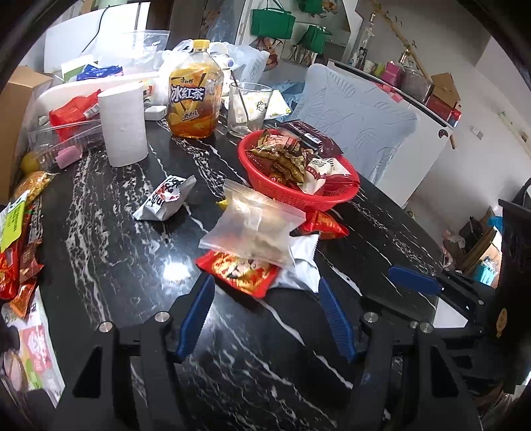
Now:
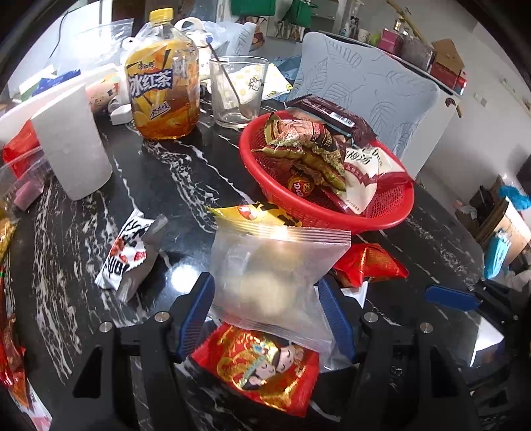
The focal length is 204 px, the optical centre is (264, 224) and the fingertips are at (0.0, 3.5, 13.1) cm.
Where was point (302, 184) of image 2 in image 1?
[277, 178]
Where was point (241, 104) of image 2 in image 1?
[249, 120]
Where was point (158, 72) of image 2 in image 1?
[195, 87]
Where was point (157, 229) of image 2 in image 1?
[189, 184]
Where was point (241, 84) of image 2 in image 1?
[250, 104]
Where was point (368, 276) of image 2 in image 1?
[318, 230]
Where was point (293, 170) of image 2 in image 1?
[272, 168]
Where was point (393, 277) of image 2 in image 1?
[337, 234]
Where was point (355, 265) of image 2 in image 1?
[309, 220]
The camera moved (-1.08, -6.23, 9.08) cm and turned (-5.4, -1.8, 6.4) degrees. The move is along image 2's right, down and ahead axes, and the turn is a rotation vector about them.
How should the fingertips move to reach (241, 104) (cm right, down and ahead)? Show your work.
In image 1: (249, 120)
Lens distortion: too large to triangulate
Estimated depth ≈ 25.2 cm
Right of the camera ≈ -3.3 cm
Down from the camera ≈ -17.1 cm
Offset = (right, down, depth) - fingertips = (-3.3, -17.1, 25.2) - (0.0, 3.5, 13.1) = (-3.3, -20.6, 12.1) cm
Would closing now pinch that exact spot? no
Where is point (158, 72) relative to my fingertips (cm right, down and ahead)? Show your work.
In image 1: (195, 87)
Lens distortion: too large to triangulate
Estimated depth ≈ 16.7 cm
Right of the camera ≈ -12.6 cm
Down from the camera ≈ -18.1 cm
Offset = (right, down, depth) - fingertips = (-12.6, -18.1, 16.7) - (0.0, 3.5, 13.1) = (-12.6, -21.6, 3.6) cm
Would closing now pinch that exact spot? no
